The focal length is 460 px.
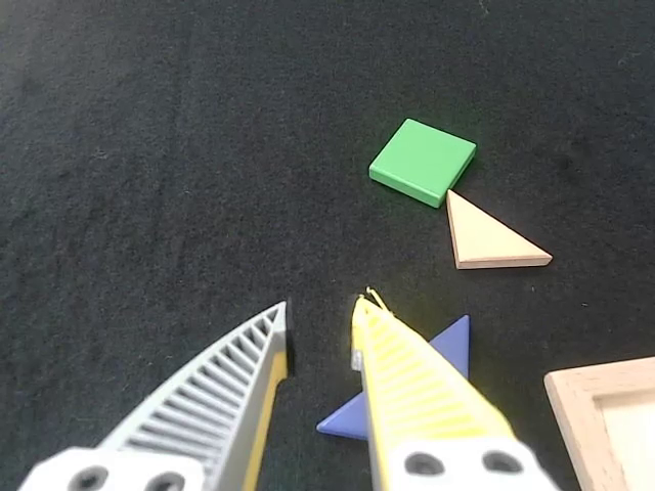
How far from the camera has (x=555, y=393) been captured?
154mm

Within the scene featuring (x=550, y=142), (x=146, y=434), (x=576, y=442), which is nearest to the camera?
(x=146, y=434)

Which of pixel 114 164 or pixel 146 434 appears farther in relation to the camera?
pixel 114 164

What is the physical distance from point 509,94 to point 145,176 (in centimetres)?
18.3

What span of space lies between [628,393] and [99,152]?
24.8 centimetres

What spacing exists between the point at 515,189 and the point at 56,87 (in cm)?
25.4

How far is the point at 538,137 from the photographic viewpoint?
0.704ft

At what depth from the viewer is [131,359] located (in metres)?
0.180

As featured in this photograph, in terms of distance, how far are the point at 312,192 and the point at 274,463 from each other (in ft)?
0.369

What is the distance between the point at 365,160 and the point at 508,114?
0.072 m

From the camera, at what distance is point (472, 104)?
229 mm

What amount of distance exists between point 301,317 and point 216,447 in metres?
0.105

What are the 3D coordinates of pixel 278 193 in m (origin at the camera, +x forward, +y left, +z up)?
(0.215, 0.018, 0.021)

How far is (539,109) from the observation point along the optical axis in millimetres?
223

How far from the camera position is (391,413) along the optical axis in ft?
0.304

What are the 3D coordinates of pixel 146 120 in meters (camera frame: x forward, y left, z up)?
(0.248, 0.090, 0.064)

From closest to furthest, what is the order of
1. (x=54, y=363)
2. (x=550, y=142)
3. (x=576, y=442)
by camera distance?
(x=576, y=442) → (x=54, y=363) → (x=550, y=142)

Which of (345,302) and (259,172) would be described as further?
(259,172)

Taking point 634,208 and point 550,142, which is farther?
point 550,142

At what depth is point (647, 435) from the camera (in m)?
0.146

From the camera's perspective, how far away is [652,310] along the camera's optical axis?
169 millimetres

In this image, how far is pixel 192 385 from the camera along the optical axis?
3.60 inches

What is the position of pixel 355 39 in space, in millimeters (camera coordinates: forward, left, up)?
(264, -22, 113)
